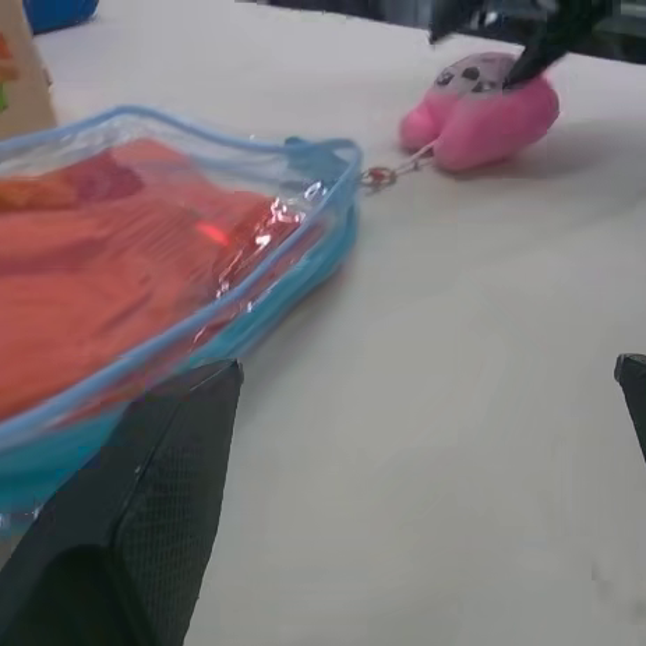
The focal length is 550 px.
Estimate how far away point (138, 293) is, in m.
0.197
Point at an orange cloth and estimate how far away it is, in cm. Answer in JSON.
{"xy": [53, 271], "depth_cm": 20.1}
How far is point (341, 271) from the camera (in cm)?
25.8
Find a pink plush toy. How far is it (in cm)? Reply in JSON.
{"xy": [477, 124], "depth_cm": 33.8}
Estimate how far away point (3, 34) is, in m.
0.317
